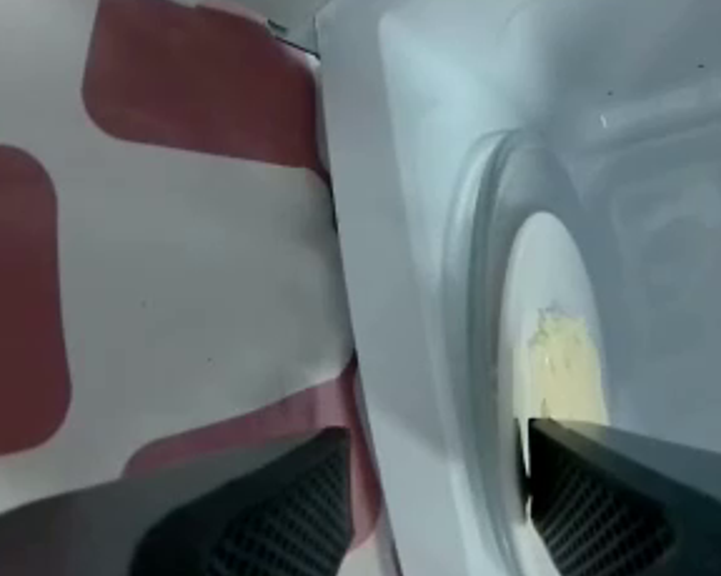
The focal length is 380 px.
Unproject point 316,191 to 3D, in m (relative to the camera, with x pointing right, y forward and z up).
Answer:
(-0.017, 0.141, 0.036)

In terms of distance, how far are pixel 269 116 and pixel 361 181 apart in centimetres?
4.8

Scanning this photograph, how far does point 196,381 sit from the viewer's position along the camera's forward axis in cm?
10.3

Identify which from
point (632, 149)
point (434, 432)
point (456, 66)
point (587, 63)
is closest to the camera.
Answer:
point (434, 432)

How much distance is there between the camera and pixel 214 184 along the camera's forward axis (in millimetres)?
112

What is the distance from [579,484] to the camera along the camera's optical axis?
0.069 m

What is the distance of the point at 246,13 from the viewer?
10.6cm

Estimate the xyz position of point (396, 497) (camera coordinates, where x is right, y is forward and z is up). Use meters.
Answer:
(0.009, 0.111, -0.065)

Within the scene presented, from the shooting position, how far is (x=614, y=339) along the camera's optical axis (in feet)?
0.910

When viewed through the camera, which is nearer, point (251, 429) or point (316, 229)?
point (251, 429)

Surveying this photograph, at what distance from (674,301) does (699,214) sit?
75 millimetres

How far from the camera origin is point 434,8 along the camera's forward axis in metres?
0.096

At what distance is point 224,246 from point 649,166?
0.314 m

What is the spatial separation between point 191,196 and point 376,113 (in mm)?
59

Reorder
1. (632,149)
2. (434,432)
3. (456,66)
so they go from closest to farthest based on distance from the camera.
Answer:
(434,432) < (456,66) < (632,149)

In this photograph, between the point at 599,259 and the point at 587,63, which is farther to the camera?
the point at 599,259

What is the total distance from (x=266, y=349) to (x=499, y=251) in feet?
0.273

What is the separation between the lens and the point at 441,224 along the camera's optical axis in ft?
0.363

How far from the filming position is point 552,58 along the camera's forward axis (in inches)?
5.83

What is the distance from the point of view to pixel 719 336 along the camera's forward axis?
0.716ft

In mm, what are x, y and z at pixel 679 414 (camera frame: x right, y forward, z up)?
(257, 243, -115)

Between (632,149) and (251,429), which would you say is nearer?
(251,429)

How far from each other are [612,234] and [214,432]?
31.4 cm
